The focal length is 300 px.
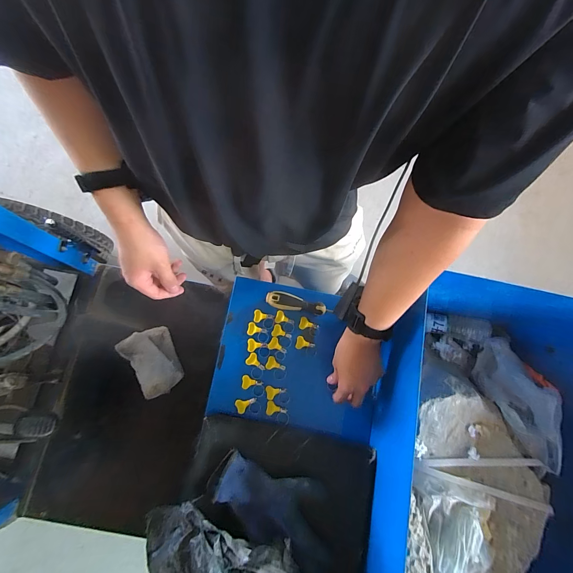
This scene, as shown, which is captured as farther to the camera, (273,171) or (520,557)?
(520,557)

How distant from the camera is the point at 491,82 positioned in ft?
0.654

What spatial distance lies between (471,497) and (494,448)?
0.103 meters

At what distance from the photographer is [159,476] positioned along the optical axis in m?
0.807

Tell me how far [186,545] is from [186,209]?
0.452m

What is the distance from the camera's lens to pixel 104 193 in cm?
37.9

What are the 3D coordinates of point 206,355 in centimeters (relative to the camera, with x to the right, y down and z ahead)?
(-24.6, 21.4, 91.5)

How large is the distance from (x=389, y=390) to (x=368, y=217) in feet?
1.177

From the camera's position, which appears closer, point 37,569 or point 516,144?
point 516,144

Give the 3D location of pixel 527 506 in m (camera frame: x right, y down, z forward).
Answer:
(0.445, 0.406, 0.546)

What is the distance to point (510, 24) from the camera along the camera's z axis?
0.161 meters

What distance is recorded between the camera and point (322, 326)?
0.574 m

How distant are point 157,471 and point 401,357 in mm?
744

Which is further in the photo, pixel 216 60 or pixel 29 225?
pixel 29 225

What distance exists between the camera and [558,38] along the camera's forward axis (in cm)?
16.5

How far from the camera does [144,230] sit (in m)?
0.409

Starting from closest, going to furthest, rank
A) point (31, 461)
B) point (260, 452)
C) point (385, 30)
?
point (385, 30), point (260, 452), point (31, 461)

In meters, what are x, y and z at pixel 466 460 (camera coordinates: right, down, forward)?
(0.342, 0.330, 0.563)

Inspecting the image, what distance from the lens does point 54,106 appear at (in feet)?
1.136

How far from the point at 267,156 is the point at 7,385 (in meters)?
0.820

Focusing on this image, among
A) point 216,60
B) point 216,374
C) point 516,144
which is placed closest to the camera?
point 216,60

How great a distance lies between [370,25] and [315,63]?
3.7 cm

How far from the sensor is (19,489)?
2.741ft
